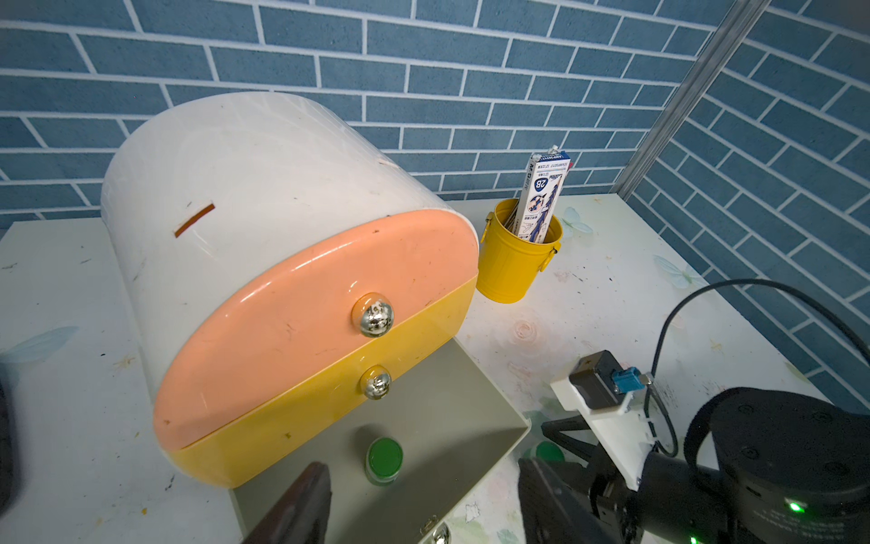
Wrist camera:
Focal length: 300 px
### Would the knob seen at (373, 310) remain out ahead of the end effector after it moves 7 inches forward? (Y/N)
N.

### How big is the sideways gap from the hand to the yellow bucket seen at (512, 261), and which way? I need it in inches.
4.8 right

### Can you confirm the jaws are lined up with the knob seen at (373, 310) to within 0.58 inches? (Y/N)
N.

### Say the depth of the yellow bucket. I need it in inches. Digits only.
16.7

